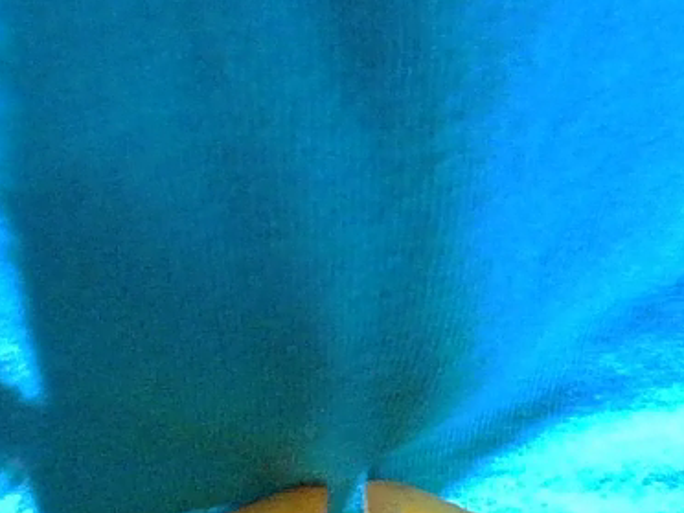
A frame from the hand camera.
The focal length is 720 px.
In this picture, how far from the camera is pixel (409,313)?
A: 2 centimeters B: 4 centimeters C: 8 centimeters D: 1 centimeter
C: 8 centimeters
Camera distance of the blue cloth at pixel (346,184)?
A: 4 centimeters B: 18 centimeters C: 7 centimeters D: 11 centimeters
C: 7 centimeters
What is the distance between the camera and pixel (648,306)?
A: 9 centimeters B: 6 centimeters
A: 9 centimeters
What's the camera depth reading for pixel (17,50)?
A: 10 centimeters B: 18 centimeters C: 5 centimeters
C: 5 centimeters
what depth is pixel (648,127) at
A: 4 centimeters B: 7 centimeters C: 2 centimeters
B: 7 centimeters
